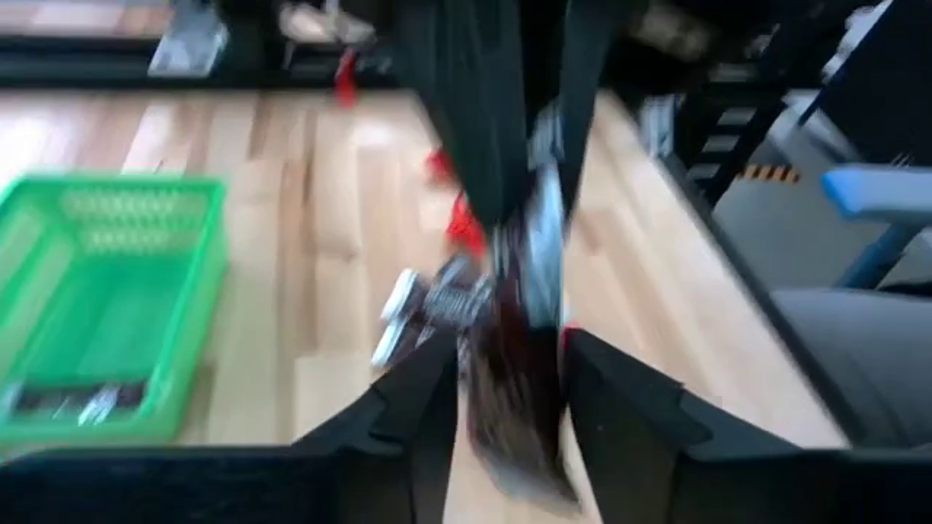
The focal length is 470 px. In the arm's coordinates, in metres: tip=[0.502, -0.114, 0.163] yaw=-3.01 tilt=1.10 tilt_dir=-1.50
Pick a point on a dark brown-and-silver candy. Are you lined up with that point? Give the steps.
Dark brown-and-silver candy: at (513, 382)
Going straight down, the gripper lands at: (513, 348)
Gap right in the picture ≈ 0.001 m
Gap up in the picture ≈ -0.007 m
Picture right, in the arm's axes = (cos(yaw), sin(yaw)) = (cos(-3.01), sin(-3.01)) = (-0.991, -0.131)
Picture up, in the arm's axes = (-sin(yaw), cos(yaw)) = (0.131, -0.991)
Move = gap right × picture right + gap up × picture up = 0.001 × (-0.991, -0.131) + (-0.007) × (0.131, -0.991) = (-0.002, 0.007) m
New position = tip + move = (0.502, -0.114) + (-0.002, 0.007) = (0.500, -0.107) m
Distance to move = √((-0.002)² + 0.007²) = 0.007 m
Lined up (within 0.02 m)? 0.007 < 0.02, so yes
